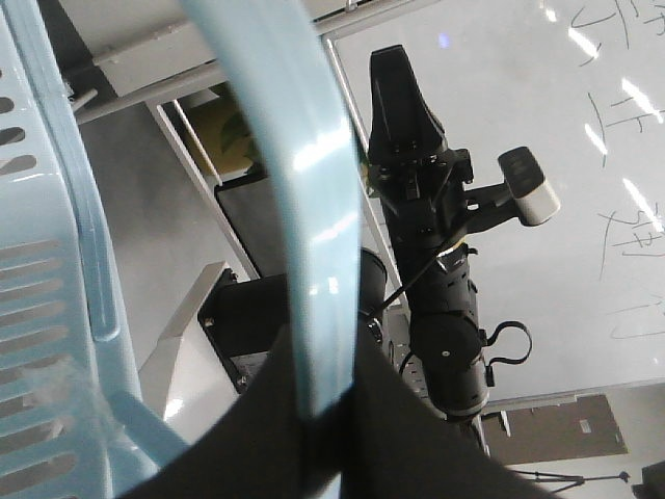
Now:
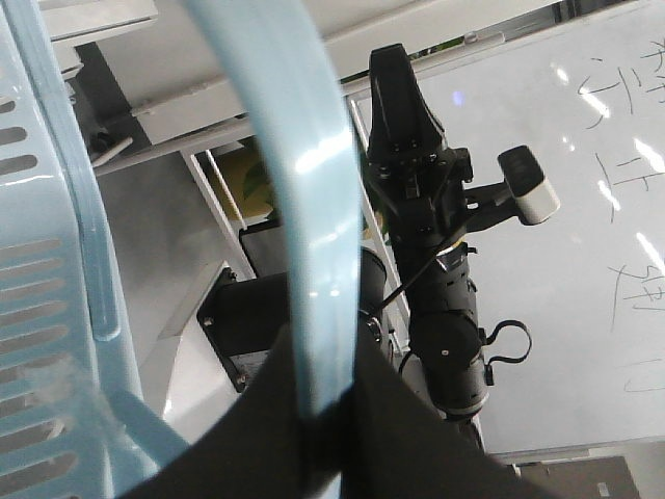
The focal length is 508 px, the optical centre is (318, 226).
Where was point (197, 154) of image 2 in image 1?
[164, 104]
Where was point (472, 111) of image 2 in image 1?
[457, 50]
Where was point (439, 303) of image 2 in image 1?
moved
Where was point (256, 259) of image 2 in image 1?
[234, 217]
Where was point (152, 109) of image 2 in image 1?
[115, 57]
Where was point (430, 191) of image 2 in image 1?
moved
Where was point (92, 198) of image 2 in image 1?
moved
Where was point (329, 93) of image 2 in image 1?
moved
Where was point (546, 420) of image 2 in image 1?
[532, 368]
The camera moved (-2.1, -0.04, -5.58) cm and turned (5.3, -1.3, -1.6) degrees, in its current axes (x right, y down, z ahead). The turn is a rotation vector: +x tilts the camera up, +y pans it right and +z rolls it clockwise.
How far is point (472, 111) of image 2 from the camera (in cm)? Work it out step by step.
In image 1: (457, 50)
Lens distortion: small
Corrected for the turn = (457, 50) rotated by (-5.3, 1.3, 1.6) degrees = (470, 104)
Disparity in y = 104 − 111 = -7 px, too small to triangulate
Depth ≈ 103.9 cm
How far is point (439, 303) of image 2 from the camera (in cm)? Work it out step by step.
In image 1: it moved, so can't triangulate
Depth ≈ 41.4 cm
